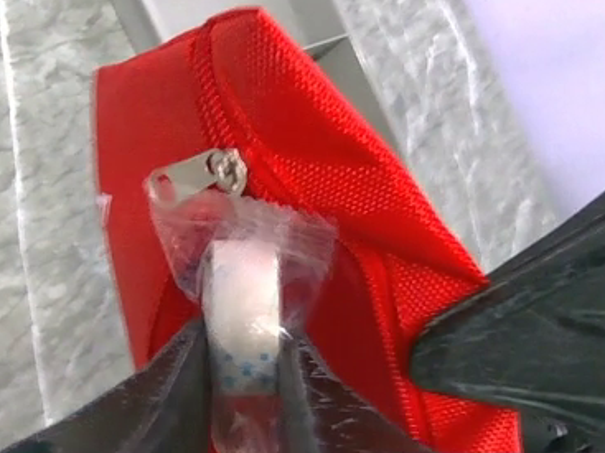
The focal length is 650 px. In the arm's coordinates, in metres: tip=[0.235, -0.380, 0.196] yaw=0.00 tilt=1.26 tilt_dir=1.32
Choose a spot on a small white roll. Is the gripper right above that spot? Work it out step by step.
Small white roll: pixel (243, 295)
Where the gripper would land: (15, 386)
Gap right in the picture ≈ -0.013 m (measured in the arm's xy plane; from this camera angle, the point appears right of the landing spot)
Gap up in the picture ≈ 0.005 m
Picture right, in the arm's axes = (cos(yaw), sin(yaw)) = (cos(0.00), sin(0.00)) = (1.000, 0.000)
Picture up, in the arm's axes = (-sin(yaw), cos(yaw)) = (0.000, 1.000)
Move = gap right × picture right + gap up × picture up = -0.013 × (1.000, 0.000) + 0.005 × (0.000, 1.000) = (-0.013, 0.005) m
Goal = tip + move = (0.235, -0.380) + (-0.013, 0.005) = (0.222, -0.375) m
Length of the move = √((-0.013)² + 0.005²) = 0.014 m
Lined up (within 0.02 m)? 0.014 < 0.02, so yes
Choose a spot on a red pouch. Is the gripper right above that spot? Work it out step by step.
Red pouch: pixel (366, 228)
Where the gripper would land: (15, 386)
Gap right in the picture ≈ 0.004 m
Gap up in the picture ≈ 0.018 m
Picture right, in the arm's axes = (cos(yaw), sin(yaw)) = (cos(0.00), sin(0.00)) = (1.000, 0.000)
Picture up, in the arm's axes = (-sin(yaw), cos(yaw)) = (0.000, 1.000)
Move = gap right × picture right + gap up × picture up = 0.004 × (1.000, 0.000) + 0.018 × (0.000, 1.000) = (0.004, 0.018) m
Goal = tip + move = (0.235, -0.380) + (0.004, 0.018) = (0.239, -0.362) m
Length of the move = √(0.004² + 0.018²) = 0.018 m
Lined up (within 0.02 m)? 0.018 < 0.02, so yes
